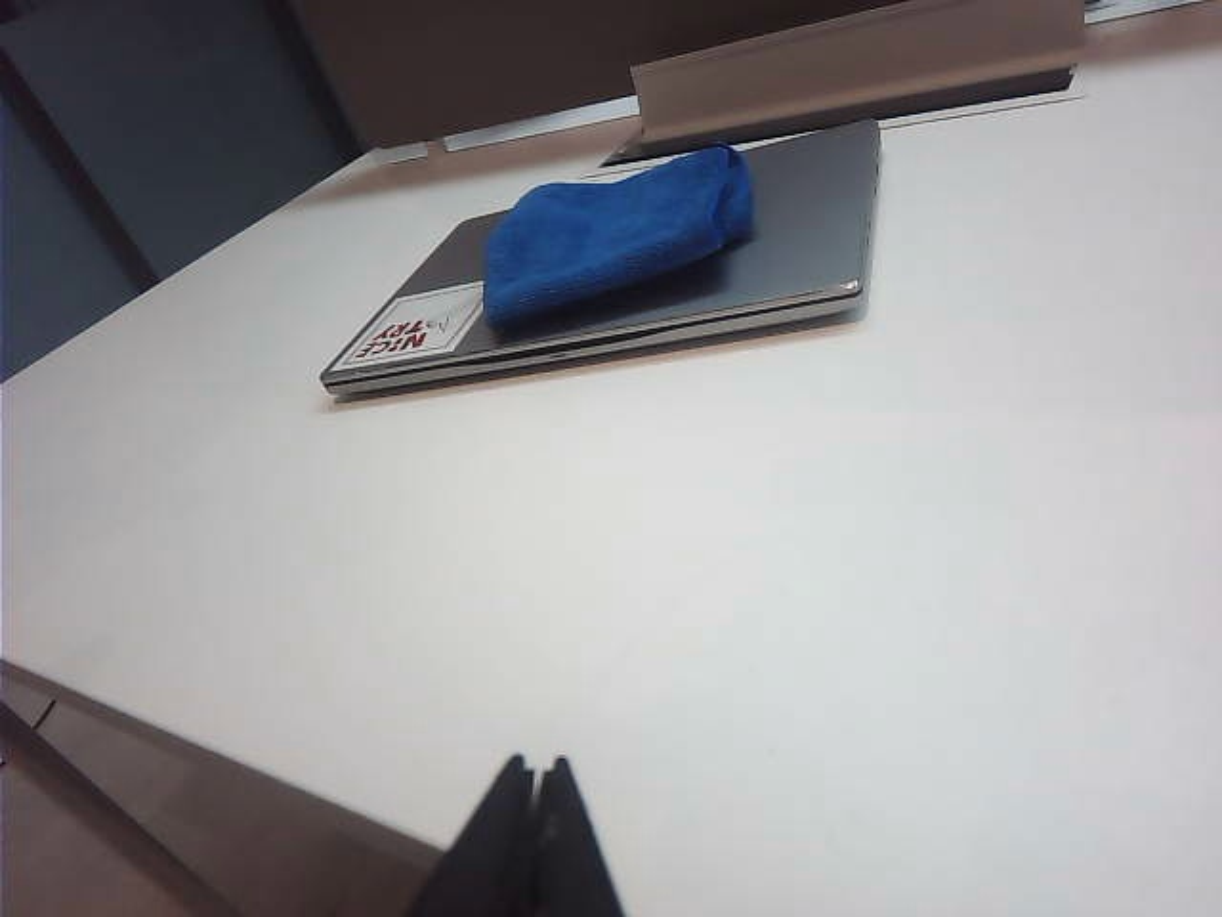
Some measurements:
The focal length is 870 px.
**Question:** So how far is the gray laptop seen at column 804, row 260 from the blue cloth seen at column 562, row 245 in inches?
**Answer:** 5.5 inches

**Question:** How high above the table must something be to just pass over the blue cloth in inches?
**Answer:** 2.2 inches

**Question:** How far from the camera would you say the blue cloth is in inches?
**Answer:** 19.6 inches

